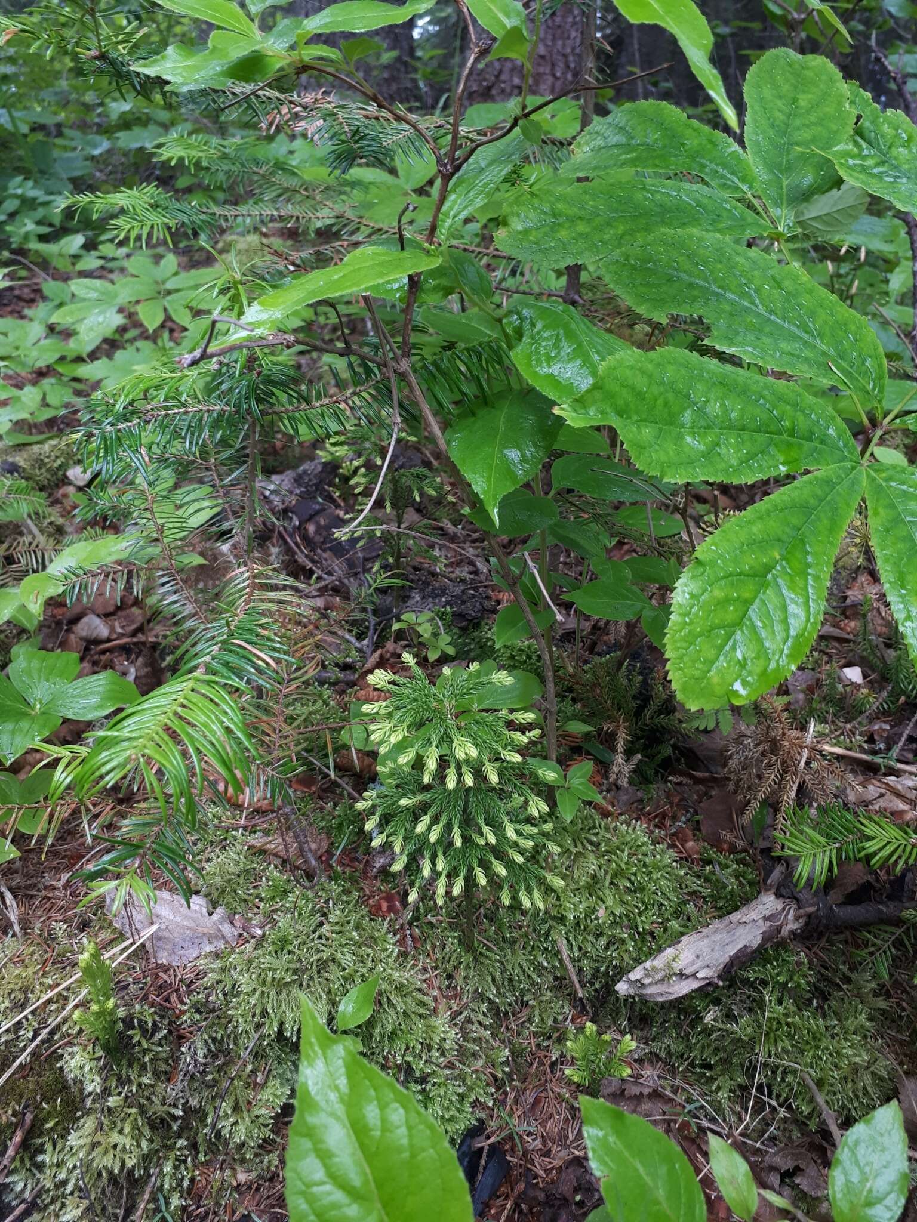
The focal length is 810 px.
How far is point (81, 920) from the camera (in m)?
0.454
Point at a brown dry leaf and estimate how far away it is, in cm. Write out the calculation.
Pixel: (176, 926)
Edges: (109, 912), (237, 937)
Apparent size = sqrt((237 - 109)^2 + (937 - 912)^2) = 130 px
Actual size ≈ 7.2 cm
Depth = focal length * actual size / apparent size = 810 * 7.2 / 130 = 44.9 cm
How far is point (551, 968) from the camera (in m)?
0.442
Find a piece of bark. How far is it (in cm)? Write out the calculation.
Pixel: (713, 950)
Edges: (622, 996), (799, 908)
Apparent size = sqrt((799 - 622)^2 + (996 - 908)^2) = 198 px
Actual size ≈ 10.5 cm
Depth = focal length * actual size / apparent size = 810 * 10.5 / 198 = 43.0 cm
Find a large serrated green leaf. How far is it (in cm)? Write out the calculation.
Pixel: (710, 419)
Edges: (564, 404), (855, 446)
Apparent size = sqrt((855 - 564)^2 + (446 - 404)^2) = 294 px
Actual size ≈ 10.4 cm
Depth = focal length * actual size / apparent size = 810 * 10.4 / 294 = 28.7 cm
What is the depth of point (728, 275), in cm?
32.0
